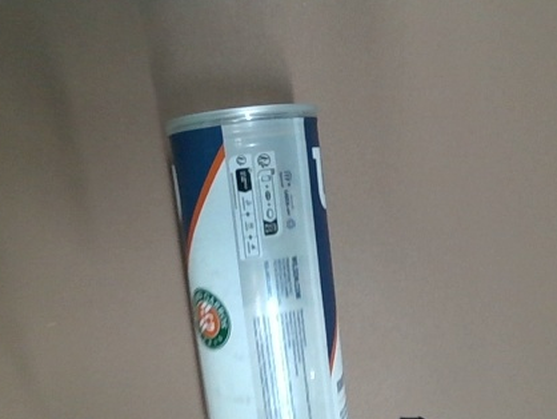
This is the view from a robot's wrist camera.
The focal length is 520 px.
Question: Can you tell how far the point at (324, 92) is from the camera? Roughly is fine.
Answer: About 30 centimetres.

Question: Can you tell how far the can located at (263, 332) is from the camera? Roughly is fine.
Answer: About 25 centimetres.

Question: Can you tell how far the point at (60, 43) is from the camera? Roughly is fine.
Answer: About 28 centimetres.

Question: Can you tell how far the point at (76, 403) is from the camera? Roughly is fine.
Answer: About 30 centimetres.

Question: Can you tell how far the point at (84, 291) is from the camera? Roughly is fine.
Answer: About 29 centimetres.

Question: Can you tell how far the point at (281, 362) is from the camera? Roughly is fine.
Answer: About 25 centimetres.

